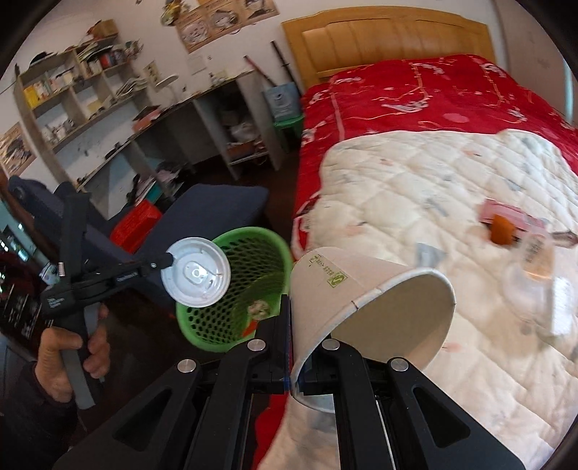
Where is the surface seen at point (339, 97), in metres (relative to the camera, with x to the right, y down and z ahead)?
(0.218, -0.632, 0.773)

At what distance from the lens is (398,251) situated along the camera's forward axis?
9.23 inches

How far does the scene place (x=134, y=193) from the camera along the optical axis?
1514mm

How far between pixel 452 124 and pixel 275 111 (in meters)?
1.391

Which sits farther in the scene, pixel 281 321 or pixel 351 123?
pixel 351 123

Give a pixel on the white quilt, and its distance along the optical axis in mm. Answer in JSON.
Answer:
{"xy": [415, 188], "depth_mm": 296}

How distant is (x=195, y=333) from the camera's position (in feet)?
1.257

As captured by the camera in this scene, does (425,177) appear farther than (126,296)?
No

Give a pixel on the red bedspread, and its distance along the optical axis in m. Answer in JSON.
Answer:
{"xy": [415, 94], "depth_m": 0.664}

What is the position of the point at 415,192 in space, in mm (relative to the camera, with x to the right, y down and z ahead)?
(192, -80, 291)

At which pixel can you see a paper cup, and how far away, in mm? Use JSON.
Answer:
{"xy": [361, 297], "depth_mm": 70}

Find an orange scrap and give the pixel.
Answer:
[502,228]

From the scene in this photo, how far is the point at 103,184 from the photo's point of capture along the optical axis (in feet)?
4.358

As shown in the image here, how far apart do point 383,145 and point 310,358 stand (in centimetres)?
45.7

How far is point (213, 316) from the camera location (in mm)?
505

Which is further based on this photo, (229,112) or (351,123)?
(229,112)

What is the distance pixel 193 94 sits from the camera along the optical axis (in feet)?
4.896

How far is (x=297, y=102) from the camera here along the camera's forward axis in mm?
1433

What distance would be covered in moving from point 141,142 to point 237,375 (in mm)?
2413

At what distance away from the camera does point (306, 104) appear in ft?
3.849

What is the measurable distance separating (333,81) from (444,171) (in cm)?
121.4
